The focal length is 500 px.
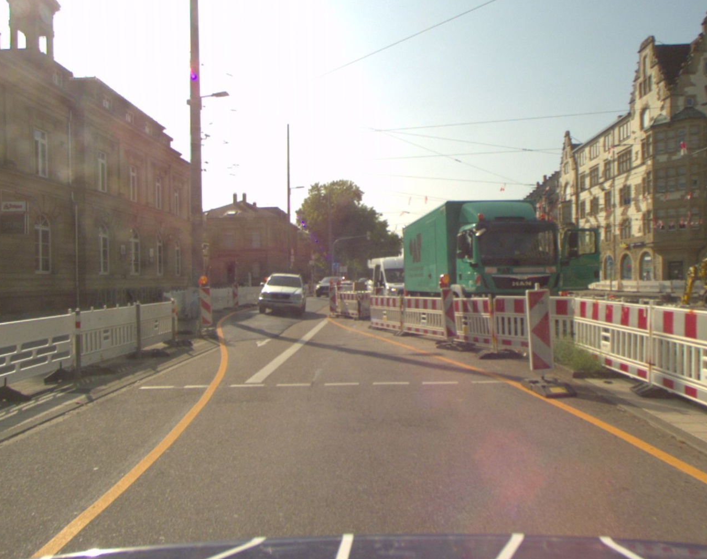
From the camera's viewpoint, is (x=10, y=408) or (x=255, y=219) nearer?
(x=10, y=408)

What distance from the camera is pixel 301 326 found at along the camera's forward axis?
1800 cm

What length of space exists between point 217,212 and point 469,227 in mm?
60945

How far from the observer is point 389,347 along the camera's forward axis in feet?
39.6

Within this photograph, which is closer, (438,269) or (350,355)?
(350,355)

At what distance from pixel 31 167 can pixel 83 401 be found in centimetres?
1973

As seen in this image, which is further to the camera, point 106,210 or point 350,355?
point 106,210

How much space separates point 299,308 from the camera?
68.5 feet

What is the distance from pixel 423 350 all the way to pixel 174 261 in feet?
89.8

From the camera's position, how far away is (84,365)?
27.6ft

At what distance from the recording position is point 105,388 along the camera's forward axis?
312 inches

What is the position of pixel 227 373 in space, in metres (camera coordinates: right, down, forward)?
(-2.33, 1.72, 9.12)

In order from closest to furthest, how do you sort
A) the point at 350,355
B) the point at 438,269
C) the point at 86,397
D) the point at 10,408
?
the point at 10,408, the point at 86,397, the point at 350,355, the point at 438,269

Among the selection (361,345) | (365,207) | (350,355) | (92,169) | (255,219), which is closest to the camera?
(350,355)

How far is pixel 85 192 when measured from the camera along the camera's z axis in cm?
2446

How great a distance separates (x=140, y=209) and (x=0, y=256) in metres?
10.8

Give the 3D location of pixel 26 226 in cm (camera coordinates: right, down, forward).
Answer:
(-1301, -207, 1973)

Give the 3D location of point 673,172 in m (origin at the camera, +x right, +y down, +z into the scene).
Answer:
(28.73, -9.63, 45.57)

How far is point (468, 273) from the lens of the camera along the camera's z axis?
41.0ft

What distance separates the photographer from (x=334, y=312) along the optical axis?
24.6 metres

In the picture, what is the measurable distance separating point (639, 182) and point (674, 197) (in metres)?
6.51

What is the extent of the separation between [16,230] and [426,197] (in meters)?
18.0

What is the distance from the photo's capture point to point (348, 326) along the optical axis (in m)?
17.7
